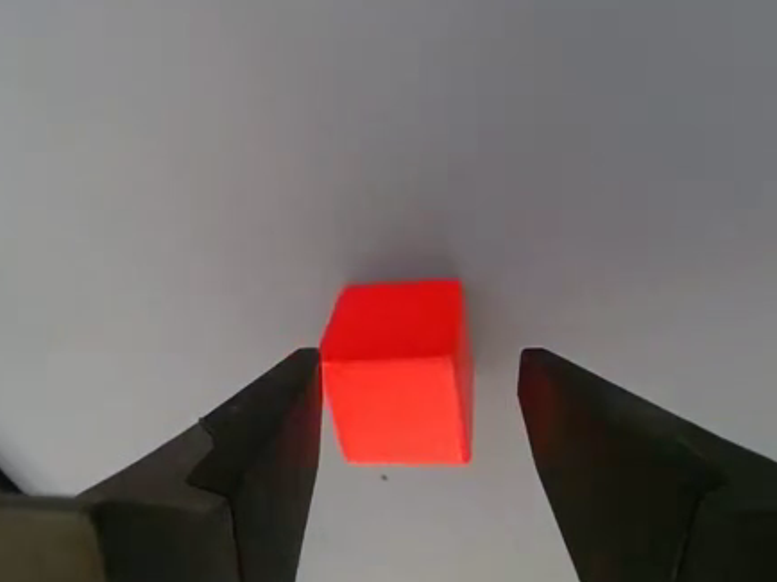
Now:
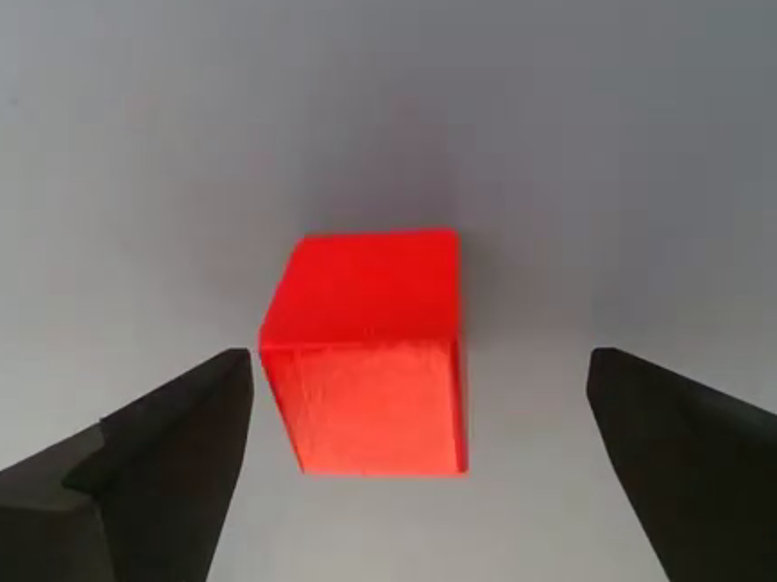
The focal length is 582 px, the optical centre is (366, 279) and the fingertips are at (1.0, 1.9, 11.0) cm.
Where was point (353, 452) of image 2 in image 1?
[385, 446]
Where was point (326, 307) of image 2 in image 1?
[365, 336]
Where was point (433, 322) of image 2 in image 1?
[441, 345]
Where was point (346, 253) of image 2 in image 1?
[379, 298]
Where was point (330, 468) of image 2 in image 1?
[368, 459]
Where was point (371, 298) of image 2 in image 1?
[398, 330]
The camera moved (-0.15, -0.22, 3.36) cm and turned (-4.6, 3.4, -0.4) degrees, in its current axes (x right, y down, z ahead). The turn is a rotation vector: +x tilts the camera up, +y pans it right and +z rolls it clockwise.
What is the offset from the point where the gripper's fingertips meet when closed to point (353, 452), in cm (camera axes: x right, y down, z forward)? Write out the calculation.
Match in image 1: (385, 446)
Lens distortion: small
With the camera's turn undone = (385, 446) rotated by (4.6, -3.4, 0.4) degrees = (349, 396)
Parallax in y = 396 - 452 = -56 px
Pixels from centre = 396 - 279 = 117 px
Depth = (focal length × move down - pixels from centre × move ahead) / parallax = (582 × (-0.22) - 117 × 3.36) / (-56) = (-128.04 - 393.12) / (-56) = -521.16 / (-56) = 9.3 cm
Right of the camera = (x - centre x) × depth / focal length = (353 - 366) × 9.3 / 582 = -0.2 cm
Down from the camera = (y - centre y) × depth / focal length = (452 - 279) × 9.3 / 582 = 2.8 cm
From the fingertips = (right, down, depth) - fingertips = (-0.2, 2.8, 9.3) - (1.0, 1.9, 11.0) = (-1.2, 0.9, -1.7) cm
If I closed now, would that point be between the fingertips? yes
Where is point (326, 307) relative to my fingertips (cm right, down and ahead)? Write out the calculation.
Match in image 1: (365, 336)
Lens distortion: small
With the camera's turn undone = (365, 336) rotated by (4.6, -3.4, 0.4) degrees = (330, 289)
Parallax in y = 289 - 307 = -18 px
Pixels from centre = 289 - 279 = 10 px
Depth = (focal length × move down - pixels from centre × move ahead) / parallax = (582 × (-0.22) - 10 × 3.36) / (-18) = (-128.04 - 33.6) / (-18) = -161.64 / (-18) = 9.0 cm
Right of the camera = (x - centre x) × depth / focal length = (326 - 366) × 9.0 / 582 = -0.6 cm
Down from the camera = (y - centre y) × depth / focal length = (307 - 279) × 9.0 / 582 = 0.4 cm
From the fingertips = (right, down, depth) - fingertips = (-0.6, 0.4, 9.0) - (1.0, 1.9, 11.0) = (-1.6, -1.5, -2.0) cm
If I closed now, would that point be between the fingertips? no
